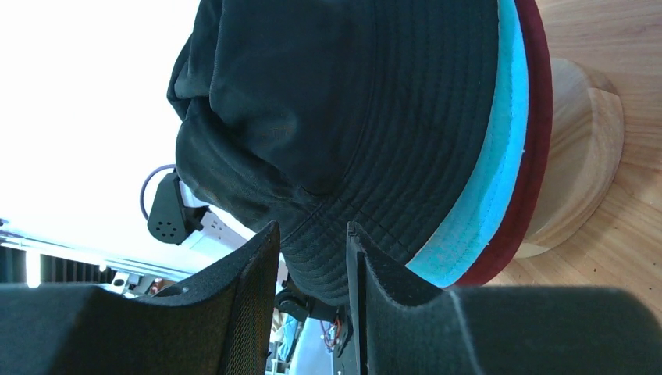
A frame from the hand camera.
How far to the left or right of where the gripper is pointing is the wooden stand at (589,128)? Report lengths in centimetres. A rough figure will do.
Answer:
right by 16 centimetres
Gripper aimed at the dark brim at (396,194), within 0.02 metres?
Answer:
no
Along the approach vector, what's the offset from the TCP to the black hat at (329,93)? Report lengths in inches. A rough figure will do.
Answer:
2 inches
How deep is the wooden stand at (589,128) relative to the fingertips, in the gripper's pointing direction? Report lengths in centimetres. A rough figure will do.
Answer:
7 centimetres
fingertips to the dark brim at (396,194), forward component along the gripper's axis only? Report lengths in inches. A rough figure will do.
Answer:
1 inch
